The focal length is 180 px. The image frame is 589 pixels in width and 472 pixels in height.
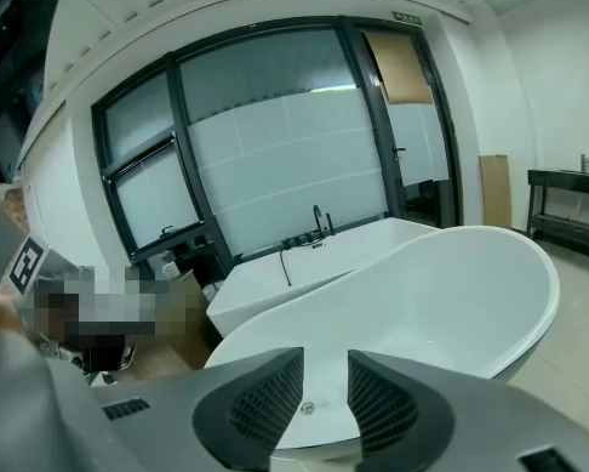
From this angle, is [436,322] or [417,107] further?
[417,107]

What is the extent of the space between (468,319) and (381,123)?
1589 mm

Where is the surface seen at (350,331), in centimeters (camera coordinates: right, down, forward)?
(25.6, 45.1, 75.6)

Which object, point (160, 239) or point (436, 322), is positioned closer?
point (436, 322)

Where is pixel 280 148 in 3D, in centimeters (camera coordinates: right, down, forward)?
(-12.4, -69.8, 143.5)

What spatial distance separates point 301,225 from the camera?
5.114ft

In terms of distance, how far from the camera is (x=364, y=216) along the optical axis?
5.172 feet

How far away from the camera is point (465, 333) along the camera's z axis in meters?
0.487

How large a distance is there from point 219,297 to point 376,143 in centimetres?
168.9

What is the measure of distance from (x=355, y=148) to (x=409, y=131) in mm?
573

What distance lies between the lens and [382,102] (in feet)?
4.337

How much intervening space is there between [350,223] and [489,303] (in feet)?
4.007

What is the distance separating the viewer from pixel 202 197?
1434 mm

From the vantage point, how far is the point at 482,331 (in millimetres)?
407

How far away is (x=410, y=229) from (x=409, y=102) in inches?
49.66

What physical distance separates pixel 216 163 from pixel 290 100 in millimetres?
772

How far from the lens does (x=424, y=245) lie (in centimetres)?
71.7

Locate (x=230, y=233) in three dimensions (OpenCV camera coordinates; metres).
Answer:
(-0.536, -0.026, 1.544)

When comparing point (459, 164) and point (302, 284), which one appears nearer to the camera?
point (302, 284)

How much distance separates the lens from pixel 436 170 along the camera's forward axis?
148.1 cm

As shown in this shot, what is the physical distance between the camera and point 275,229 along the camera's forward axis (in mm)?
1556
